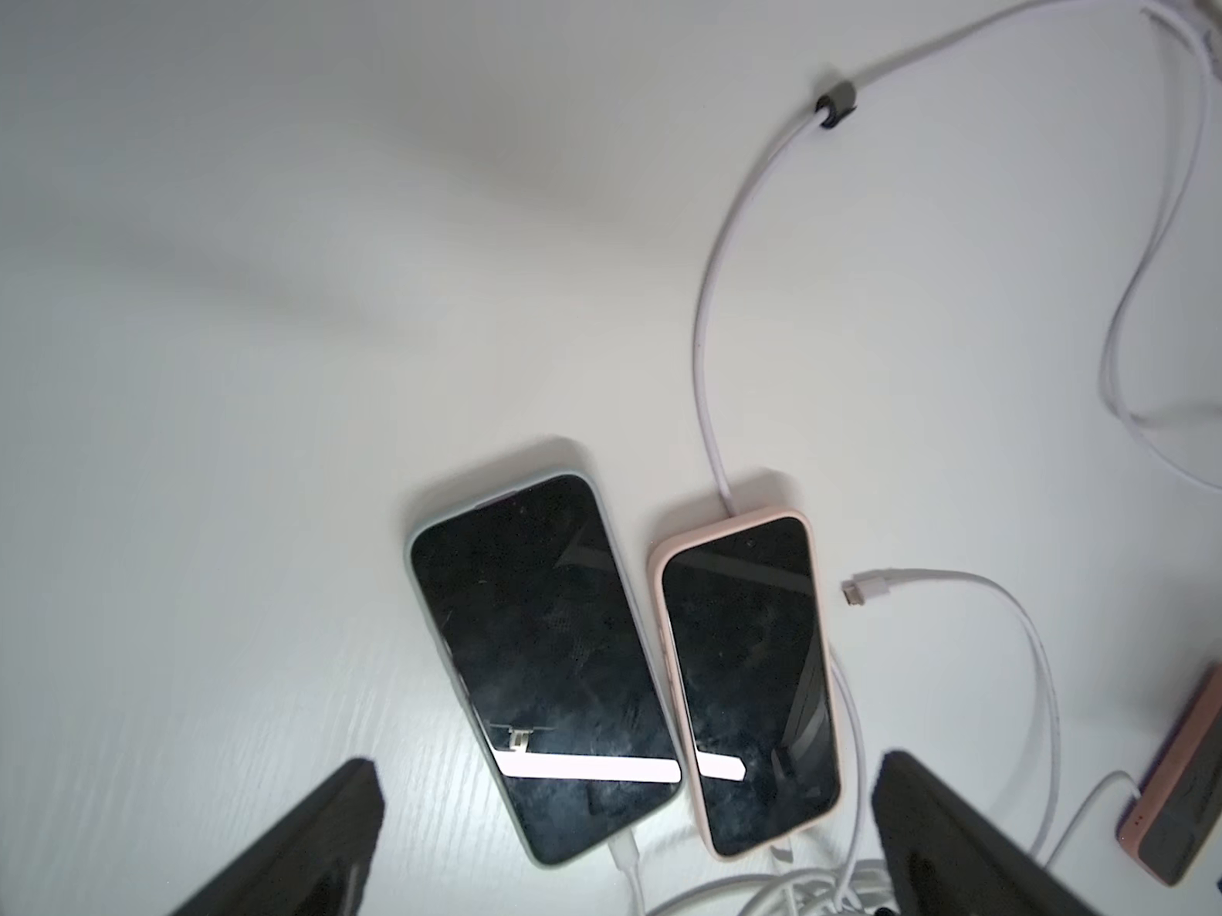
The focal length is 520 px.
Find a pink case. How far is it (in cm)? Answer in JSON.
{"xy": [746, 681], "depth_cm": 23.7}
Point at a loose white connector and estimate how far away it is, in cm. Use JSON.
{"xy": [854, 596], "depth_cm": 26.0}
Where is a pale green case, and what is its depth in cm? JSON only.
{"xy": [546, 665], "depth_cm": 20.8}
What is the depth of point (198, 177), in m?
0.16
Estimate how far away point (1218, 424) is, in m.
0.33
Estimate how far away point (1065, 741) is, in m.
0.33
